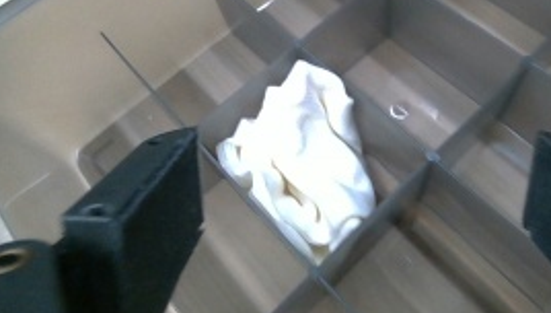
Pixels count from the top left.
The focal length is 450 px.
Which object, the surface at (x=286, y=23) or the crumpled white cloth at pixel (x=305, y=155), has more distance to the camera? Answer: The surface at (x=286, y=23) is more distant.
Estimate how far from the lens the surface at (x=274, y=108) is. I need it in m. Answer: Around 0.192 m.
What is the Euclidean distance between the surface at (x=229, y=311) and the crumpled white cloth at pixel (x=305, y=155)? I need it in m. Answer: It comes to 0.076 m.
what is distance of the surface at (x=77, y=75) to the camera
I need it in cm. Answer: Its depth is about 21.9 cm.
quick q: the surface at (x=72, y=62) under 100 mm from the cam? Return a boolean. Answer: false
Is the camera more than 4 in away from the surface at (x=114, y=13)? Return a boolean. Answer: true
